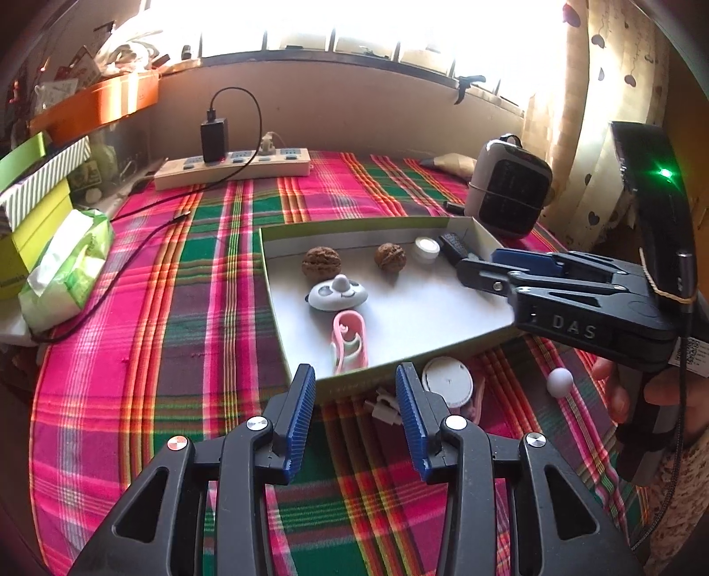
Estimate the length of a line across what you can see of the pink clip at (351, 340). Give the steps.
True size ~ 2.2 cm
Edges: (331, 342), (365, 340)
Size in pixels = sqrt((365 - 331)**2 + (342 - 340)**2) = 34 px
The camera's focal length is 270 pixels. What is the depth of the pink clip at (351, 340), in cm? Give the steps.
Depth = focal length * true size / size in pixels = 270 * 2.2 / 34 = 17.5 cm
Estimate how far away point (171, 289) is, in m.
0.201
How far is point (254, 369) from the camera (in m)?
0.170
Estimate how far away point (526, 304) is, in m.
0.106
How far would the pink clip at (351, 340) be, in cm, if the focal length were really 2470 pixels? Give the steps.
Depth = focal length * true size / size in pixels = 2470 * 2.2 / 34 = 159.8 cm
